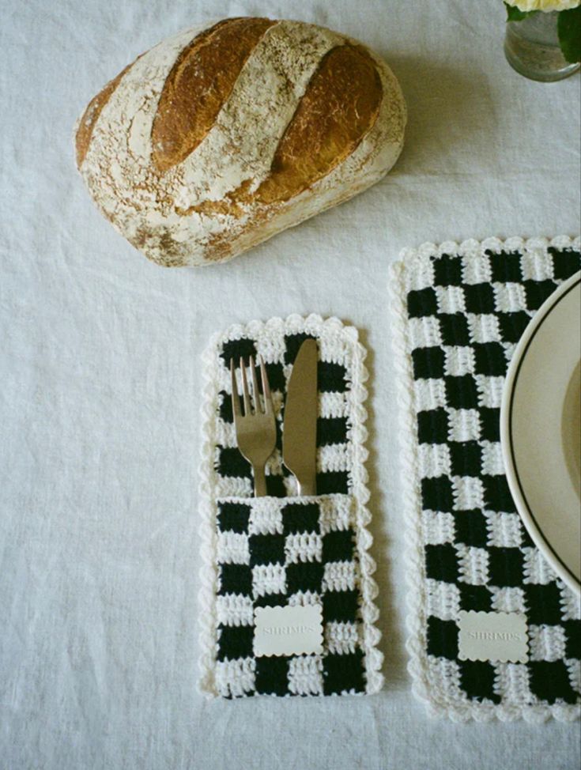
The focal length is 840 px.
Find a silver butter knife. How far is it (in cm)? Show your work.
Pixel: (301, 420)
Endpoints: (299, 494), (304, 341)
Apparent span = sqrt((304 - 299)^2 + (494 - 341)^2) = 153 px
Real span: about 10.0 cm
Distance = focal length * real span / apparent span = 840 * 10.0 / 153 = 54.9 cm
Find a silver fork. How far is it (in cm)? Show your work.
Pixel: (254, 422)
Endpoints: (250, 356), (262, 496)
Apparent span = sqrt((262 - 250)^2 + (496 - 356)^2) = 141 px
Real span: about 9.2 cm
Distance = focal length * real span / apparent span = 840 * 9.2 / 141 = 54.8 cm
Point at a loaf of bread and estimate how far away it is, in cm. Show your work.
Pixel: (236, 136)
Endpoints: (87, 181), (398, 86)
Apparent span = sqrt((398 - 87)^2 + (181 - 86)^2) = 325 px
Real span: about 20.4 cm
Distance = focal length * real span / apparent span = 840 * 20.4 / 325 = 52.7 cm
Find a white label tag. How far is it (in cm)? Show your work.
Pixel: (288, 630)
Endpoints: (254, 633), (322, 628)
Apparent span = sqrt((322 - 254)^2 + (633 - 628)^2) = 68 px
Real span: about 4.2 cm
Distance = focal length * real span / apparent span = 840 * 4.2 / 68 = 51.9 cm
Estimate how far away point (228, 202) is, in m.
0.53
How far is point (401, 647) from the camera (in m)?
0.53
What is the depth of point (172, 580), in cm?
54.7
